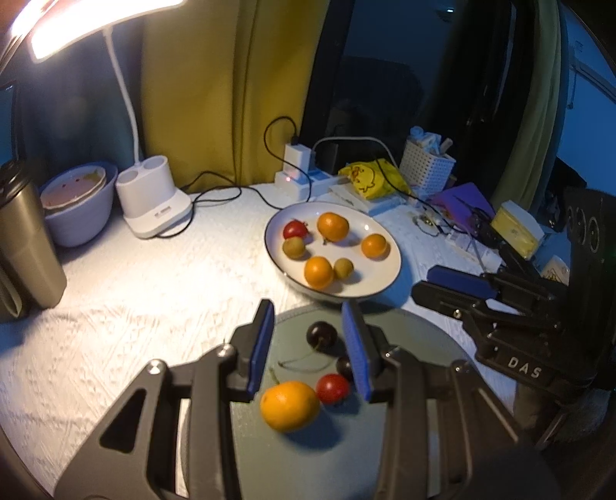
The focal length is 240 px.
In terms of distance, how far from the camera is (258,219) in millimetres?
349

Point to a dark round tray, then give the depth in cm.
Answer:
[416, 346], 22.3 cm

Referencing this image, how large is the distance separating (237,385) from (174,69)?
0.35 meters

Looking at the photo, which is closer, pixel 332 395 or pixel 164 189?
pixel 332 395

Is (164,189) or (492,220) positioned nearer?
(164,189)

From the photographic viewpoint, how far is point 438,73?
1.799 ft

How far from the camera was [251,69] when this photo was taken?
26.5 centimetres

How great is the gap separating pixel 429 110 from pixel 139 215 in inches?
35.45

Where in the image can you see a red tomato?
(332,387)

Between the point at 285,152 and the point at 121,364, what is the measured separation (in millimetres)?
397

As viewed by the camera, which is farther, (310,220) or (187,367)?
(310,220)

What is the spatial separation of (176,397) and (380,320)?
22.6 cm

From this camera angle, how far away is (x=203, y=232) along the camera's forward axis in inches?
12.06

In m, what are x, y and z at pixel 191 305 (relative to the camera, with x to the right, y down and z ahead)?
(-0.119, 0.059, 0.220)

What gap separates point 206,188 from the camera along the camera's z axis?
0.39 meters

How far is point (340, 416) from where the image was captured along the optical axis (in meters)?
0.16

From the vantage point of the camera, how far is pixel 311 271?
0.809 feet

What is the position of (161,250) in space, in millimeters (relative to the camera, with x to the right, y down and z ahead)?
(-188, 2, 265)

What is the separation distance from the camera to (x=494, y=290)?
0.438ft
